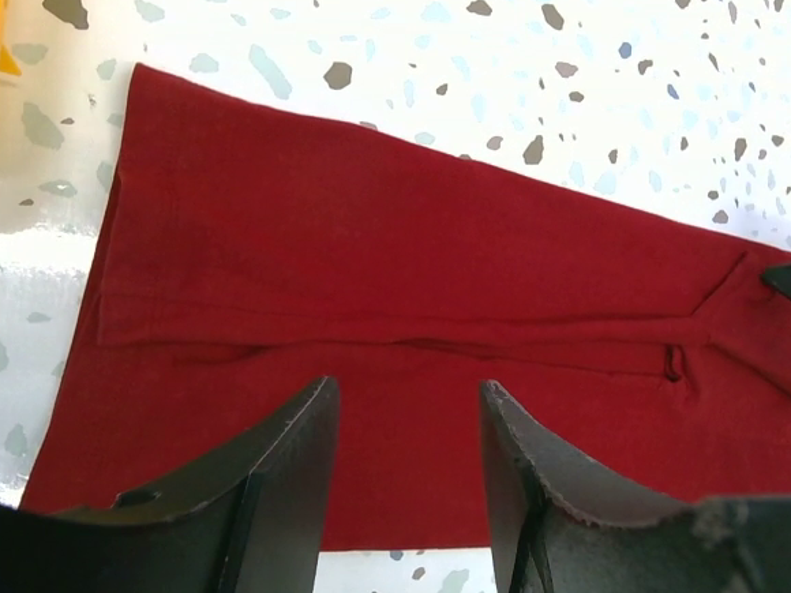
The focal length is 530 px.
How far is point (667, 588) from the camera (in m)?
0.040
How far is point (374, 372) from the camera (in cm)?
29.8
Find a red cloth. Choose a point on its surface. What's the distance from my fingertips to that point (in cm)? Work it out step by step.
Where the fingertips would meet: at (406, 388), depth ≈ 14.8 cm
Red cloth: at (280, 248), depth ≈ 27.8 cm
Ahead = object depth - fingertip depth = 27.8 - 14.8 = 13.0 cm
Right of the fingertips ≈ -7.3 cm
Down from the fingertips ≈ -5.1 cm
Straight-line distance = √(ahead² + right² + down²) = √(13.0² + (-7.3)² + (-5.1)²) = 15.8 cm
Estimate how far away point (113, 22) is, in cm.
25.5
